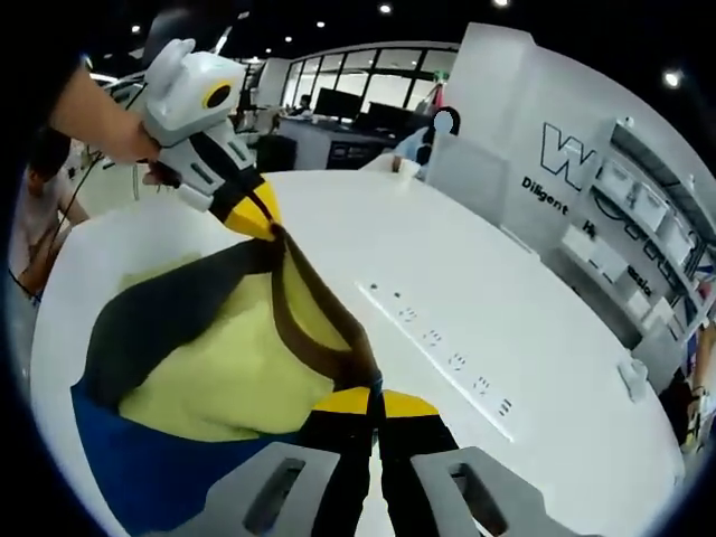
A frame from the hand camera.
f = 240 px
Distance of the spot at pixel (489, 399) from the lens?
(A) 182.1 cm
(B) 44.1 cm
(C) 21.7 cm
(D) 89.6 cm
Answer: C
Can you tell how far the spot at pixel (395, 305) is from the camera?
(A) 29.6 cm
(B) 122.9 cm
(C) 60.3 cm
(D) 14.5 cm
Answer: A
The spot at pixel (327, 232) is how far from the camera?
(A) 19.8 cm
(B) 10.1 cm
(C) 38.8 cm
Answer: C
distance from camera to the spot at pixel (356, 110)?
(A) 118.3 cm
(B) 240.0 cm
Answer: B
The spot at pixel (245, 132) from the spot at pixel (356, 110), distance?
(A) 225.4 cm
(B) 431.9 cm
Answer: A
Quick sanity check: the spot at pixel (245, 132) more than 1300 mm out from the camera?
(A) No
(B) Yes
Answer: B
